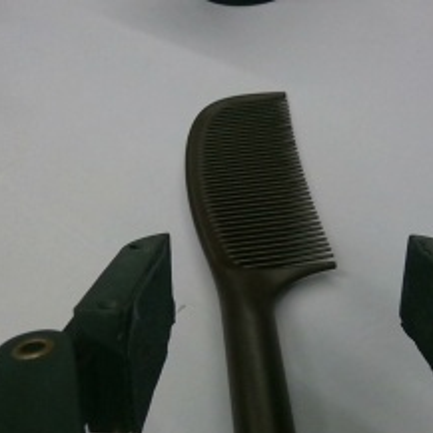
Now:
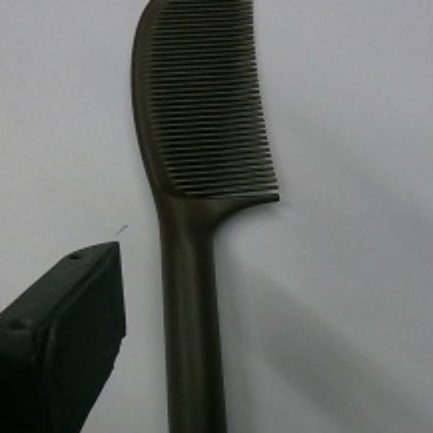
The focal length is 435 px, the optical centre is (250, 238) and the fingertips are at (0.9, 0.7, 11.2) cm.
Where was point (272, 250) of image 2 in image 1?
[335, 317]
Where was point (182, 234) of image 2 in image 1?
[242, 303]
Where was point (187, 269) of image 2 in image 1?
[250, 338]
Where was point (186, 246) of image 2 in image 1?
[247, 314]
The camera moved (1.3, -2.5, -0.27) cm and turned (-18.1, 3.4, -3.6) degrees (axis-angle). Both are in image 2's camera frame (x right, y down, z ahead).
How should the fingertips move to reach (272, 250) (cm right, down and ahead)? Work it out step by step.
Same point in image 1: (335, 317)
Lens distortion: small
Without the rotation = (335, 317) rotated by (18.1, -3.4, 3.6) degrees = (307, 183)
Shift in y = 183 − 250 = -67 px
Pixels from centre = 183 − 238 = -55 px
Depth = (focal length × move down − pixels from centre × move ahead) / shift = (435 × (-2.5) − (-55) × (-0.27)) / (-67) = (-1087.5 − 14.85) / (-67) = -1102.35 / (-67) = 16.5 cm
Right of the camera = (x − centre x) × depth / focal length = (272 − 250) × 16.5 / 435 = 0.8 cm
Down from the camera = (y − centre y) × depth / focal length = (250 − 238) × 16.5 / 435 = 0.5 cm
From the fingertips = (right, down, depth) − fingertips = (0.8, 0.5, 16.5) − (0.9, 0.7, 11.2) = (-0.1, -0.2, 5.3) cm
Between the fingers? no
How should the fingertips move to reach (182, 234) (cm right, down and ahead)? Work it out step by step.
Same point in image 1: (242, 303)
Lens distortion: small
Without the rotation = (242, 303) rotated by (18.1, -3.4, 3.6) degrees = (216, 163)
Shift in y = 163 − 234 = -71 px
Pixels from centre = 163 − 238 = -75 px
Depth = (focal length × move down − pixels from centre × move ahead) / shift = (435 × (-2.5) − (-75) × (-0.27)) / (-71) = (-1087.5 − 20.25) / (-71) = -1107.75 / (-71) = 15.6 cm
Right of the camera = (x − centre x) × depth / focal length = (182 − 250) × 15.6 / 435 = -2.4 cm
Down from the camera = (y − centre y) × depth / focal length = (234 − 238) × 15.6 / 435 = -0.1 cm
From the fingertips = (right, down, depth) − fingertips = (-2.4, -0.1, 15.6) − (0.9, 0.7, 11.2) = (-3.3, -0.8, 4.4) cm
Between the fingers? no
